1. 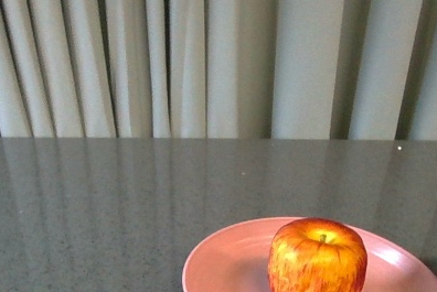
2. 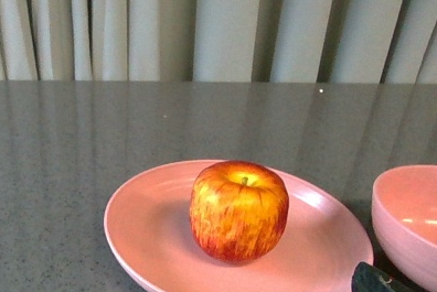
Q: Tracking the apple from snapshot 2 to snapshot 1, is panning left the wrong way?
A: Yes
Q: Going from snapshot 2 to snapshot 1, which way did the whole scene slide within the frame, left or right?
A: Right
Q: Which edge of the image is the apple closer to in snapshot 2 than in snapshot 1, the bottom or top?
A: Top
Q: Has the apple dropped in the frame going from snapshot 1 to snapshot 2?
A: No
